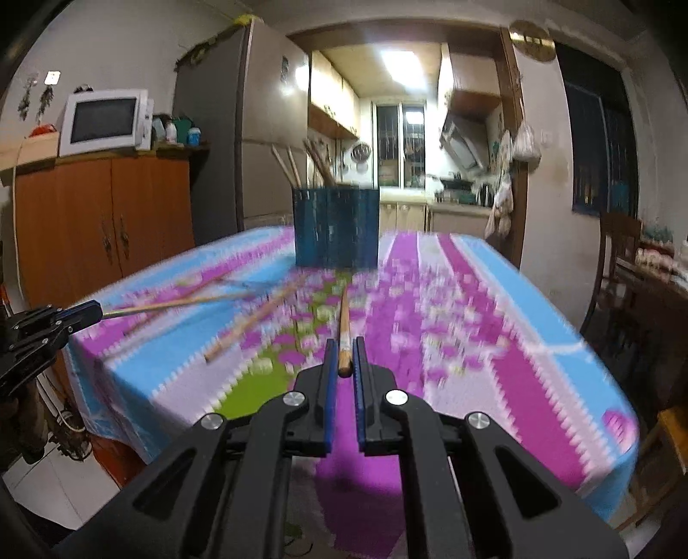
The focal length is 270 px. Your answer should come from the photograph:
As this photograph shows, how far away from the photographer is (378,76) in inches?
94.90

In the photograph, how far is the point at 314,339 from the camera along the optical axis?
0.798ft

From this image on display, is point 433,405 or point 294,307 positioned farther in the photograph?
point 294,307

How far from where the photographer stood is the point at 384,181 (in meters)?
3.60

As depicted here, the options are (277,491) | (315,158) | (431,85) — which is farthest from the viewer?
(431,85)

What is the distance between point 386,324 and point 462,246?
0.47 m

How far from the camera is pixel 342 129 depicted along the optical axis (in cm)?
278.2

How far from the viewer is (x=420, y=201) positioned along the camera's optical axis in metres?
3.04

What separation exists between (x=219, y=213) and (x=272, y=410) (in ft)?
3.94

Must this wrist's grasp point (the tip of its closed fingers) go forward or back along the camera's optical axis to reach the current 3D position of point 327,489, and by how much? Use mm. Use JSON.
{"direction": "back", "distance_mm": 25}

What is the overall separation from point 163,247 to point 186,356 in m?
0.95

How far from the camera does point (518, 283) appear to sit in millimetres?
377

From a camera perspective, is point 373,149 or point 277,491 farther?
point 373,149

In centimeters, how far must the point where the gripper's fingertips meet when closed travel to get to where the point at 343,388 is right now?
6.4

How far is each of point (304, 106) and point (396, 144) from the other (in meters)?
2.51

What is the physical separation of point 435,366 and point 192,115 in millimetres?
1505

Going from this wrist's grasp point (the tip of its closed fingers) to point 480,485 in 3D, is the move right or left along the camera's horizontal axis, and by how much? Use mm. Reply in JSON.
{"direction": "right", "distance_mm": 33}

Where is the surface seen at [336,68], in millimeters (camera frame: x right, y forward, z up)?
(-98, 2180, 2376)

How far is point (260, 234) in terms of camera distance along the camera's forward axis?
0.82m

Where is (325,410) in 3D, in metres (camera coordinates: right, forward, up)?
(-0.006, 0.076, -0.039)

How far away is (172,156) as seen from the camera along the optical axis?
33.29 inches

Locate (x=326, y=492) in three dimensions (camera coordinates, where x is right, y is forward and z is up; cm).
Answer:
(-1.0, 10.3, -10.6)

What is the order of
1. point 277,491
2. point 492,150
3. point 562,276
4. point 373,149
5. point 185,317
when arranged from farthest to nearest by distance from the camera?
point 373,149, point 492,150, point 562,276, point 185,317, point 277,491

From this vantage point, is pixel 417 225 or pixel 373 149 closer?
pixel 417 225

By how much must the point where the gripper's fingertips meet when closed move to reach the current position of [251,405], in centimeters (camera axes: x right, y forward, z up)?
(-6.6, 3.0, -4.7)

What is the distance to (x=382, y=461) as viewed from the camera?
0.12m

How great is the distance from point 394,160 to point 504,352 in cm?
379.0
